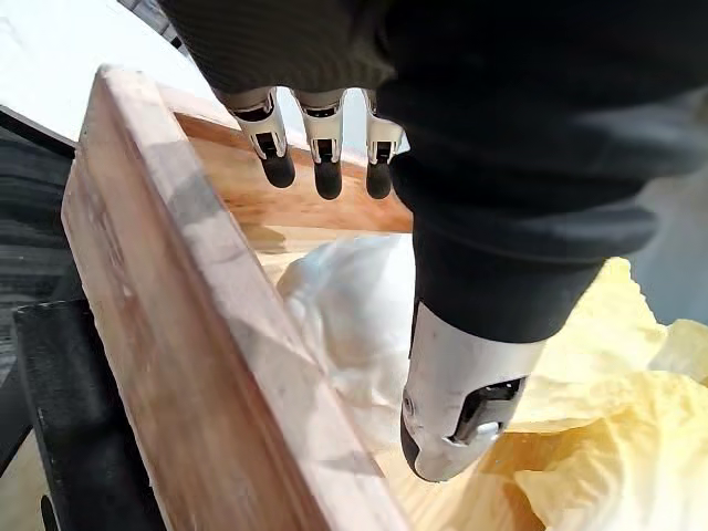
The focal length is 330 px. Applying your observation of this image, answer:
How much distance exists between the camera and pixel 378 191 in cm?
19.0

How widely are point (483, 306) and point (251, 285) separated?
5.4 cm

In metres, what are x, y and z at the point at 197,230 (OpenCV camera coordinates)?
(-0.042, -0.011, 0.085)

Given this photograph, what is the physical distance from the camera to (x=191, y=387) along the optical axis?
82 mm

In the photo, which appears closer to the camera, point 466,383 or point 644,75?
point 644,75

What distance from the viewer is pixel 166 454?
0.302ft

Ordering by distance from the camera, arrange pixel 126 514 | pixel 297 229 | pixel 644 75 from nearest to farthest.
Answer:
1. pixel 644 75
2. pixel 126 514
3. pixel 297 229

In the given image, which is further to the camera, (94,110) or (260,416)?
(94,110)

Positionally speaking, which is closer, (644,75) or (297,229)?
(644,75)

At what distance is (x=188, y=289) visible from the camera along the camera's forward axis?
3.19 inches

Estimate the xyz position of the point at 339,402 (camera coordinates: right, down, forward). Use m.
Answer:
(-0.005, 0.028, 0.074)

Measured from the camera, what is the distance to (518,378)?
0.069 metres

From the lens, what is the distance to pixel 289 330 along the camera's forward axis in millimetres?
79

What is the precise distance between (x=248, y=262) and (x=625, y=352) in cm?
18.0

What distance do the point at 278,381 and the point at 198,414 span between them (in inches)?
1.05

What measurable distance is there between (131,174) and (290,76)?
0.183 feet

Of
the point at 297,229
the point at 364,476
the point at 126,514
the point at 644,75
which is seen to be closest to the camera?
the point at 644,75

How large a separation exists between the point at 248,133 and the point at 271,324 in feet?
0.310

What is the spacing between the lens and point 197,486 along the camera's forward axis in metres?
0.083

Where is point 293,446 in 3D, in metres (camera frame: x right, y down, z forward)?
(-0.013, 0.033, 0.065)

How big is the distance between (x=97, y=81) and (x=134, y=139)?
3.4 centimetres

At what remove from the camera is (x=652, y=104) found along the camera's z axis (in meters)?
0.042

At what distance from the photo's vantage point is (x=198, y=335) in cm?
8.0
